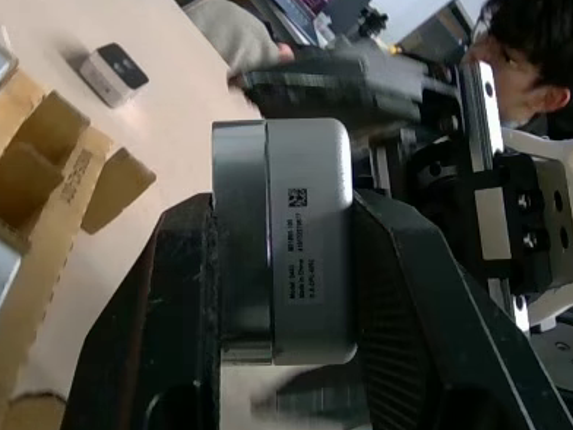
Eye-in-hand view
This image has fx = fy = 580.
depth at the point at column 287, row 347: 3.6 inches
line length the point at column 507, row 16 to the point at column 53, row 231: 34.9 inches
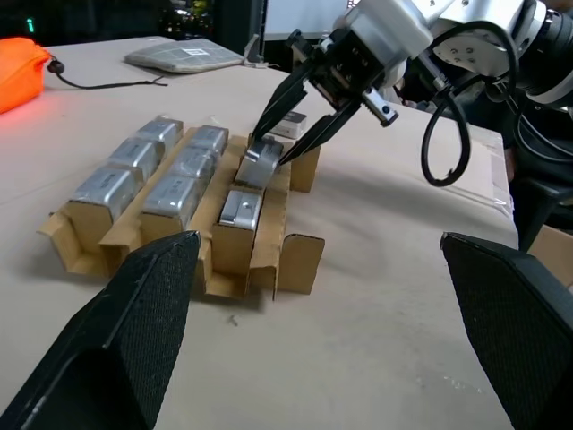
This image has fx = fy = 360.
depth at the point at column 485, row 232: 13.6 inches
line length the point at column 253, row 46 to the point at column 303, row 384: 28.3 inches
